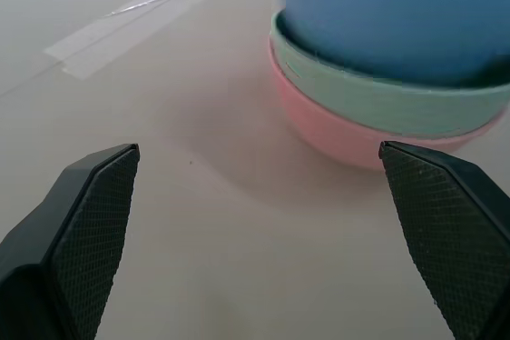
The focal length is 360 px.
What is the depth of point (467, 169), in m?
0.073
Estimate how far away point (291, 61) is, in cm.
18.5
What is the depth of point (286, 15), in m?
0.193
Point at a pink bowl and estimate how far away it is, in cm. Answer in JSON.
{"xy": [346, 140], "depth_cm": 18.8}
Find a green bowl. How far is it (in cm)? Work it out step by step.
Pixel: (382, 104)
Opposite edges: (276, 57), (492, 118)
Size in pixels = √((492 − 276)² + (118 − 57)²) = 224 px
Actual size ≈ 10.8 cm
Distance = focal length × actual size ÷ size in pixels = 360 × 10.8 ÷ 224 = 17.4 cm
